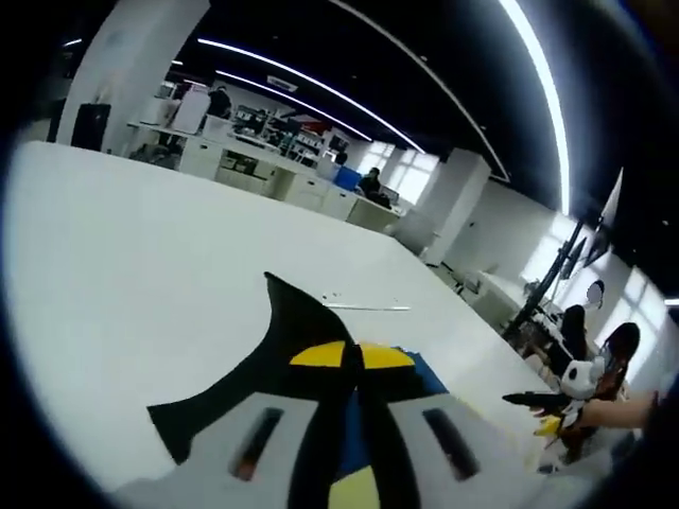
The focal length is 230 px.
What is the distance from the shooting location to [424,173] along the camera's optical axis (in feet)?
17.55

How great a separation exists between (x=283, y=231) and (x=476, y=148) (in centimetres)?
453.3

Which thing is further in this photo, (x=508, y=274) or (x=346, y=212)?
(x=508, y=274)

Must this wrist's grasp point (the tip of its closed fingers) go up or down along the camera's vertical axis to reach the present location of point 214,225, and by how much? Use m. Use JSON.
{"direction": "up", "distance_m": 0.106}

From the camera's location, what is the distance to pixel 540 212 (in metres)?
3.37

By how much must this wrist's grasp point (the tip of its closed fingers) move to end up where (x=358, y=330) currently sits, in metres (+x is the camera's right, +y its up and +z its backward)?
(0.017, -0.101, -0.269)

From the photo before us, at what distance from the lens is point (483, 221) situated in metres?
4.44

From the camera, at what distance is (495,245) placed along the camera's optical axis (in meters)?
4.10

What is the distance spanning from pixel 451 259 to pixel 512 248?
1531mm

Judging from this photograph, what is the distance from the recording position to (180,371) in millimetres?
162

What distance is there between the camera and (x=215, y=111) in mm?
2702

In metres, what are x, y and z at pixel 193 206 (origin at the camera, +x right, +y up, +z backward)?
(-0.420, 0.113, -0.486)

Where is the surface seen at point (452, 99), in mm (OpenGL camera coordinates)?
(1442, 2099, -2387)

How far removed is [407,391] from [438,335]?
1.679 feet

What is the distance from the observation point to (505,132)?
8.183 ft

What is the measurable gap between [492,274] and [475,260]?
1.58 m

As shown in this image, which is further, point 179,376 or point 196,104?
point 196,104

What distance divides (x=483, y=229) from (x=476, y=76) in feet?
11.28

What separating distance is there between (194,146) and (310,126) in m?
4.75

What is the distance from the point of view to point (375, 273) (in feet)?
2.23

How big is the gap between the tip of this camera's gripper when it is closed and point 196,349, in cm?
20.7

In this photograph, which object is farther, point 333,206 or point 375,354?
point 333,206

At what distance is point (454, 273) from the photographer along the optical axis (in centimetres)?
453.0

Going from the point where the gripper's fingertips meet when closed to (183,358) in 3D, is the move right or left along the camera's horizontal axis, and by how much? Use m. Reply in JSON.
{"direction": "left", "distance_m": 0.186}

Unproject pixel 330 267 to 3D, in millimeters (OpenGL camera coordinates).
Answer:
(-50, -50, -572)

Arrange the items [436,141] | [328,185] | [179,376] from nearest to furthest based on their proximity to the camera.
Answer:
1. [179,376]
2. [328,185]
3. [436,141]

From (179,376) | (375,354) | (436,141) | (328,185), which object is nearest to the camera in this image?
(375,354)
